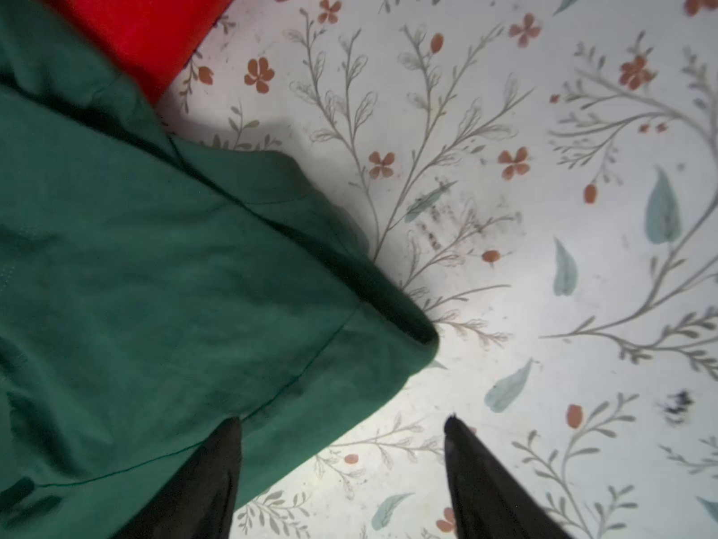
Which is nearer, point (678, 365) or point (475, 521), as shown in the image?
point (475, 521)

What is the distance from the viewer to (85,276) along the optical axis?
0.489ft

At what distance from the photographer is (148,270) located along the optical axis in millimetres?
149

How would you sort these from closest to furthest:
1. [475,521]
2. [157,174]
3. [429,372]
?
[475,521] → [157,174] → [429,372]

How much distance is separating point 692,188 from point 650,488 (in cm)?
13.3

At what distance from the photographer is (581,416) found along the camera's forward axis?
0.509 ft

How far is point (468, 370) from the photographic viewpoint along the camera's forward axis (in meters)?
0.160

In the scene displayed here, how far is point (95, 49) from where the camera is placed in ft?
0.413

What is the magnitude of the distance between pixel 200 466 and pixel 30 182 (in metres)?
0.157

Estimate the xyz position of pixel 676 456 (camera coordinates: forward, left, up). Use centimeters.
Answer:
(15.2, -14.9, -8.2)

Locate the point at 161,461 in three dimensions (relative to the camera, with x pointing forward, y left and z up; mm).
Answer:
(165, 111, -100)

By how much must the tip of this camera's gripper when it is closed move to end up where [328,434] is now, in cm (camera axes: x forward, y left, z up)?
(6.5, 1.1, -3.2)

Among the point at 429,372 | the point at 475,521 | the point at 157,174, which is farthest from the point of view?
the point at 429,372

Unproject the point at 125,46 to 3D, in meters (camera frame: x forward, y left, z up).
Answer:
(0.130, 0.106, 0.095)

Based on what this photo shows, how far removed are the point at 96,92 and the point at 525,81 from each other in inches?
7.72

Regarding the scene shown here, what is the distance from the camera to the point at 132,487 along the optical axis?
16.9cm

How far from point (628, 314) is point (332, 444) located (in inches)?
6.36

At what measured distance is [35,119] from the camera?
0.124 metres

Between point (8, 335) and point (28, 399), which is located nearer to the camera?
point (8, 335)

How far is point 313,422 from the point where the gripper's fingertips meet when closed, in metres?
0.072

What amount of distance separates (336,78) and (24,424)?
0.255 metres

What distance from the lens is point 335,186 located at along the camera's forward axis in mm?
157

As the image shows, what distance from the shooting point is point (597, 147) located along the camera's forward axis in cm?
14.1

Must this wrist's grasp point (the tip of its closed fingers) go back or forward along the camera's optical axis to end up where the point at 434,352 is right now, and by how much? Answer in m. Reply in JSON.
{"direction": "forward", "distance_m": 0.052}

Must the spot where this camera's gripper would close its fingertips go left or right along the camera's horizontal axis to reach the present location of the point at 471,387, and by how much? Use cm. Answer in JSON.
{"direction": "right", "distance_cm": 6.4}

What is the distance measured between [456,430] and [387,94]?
139 mm

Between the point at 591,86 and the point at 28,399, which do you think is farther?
the point at 28,399
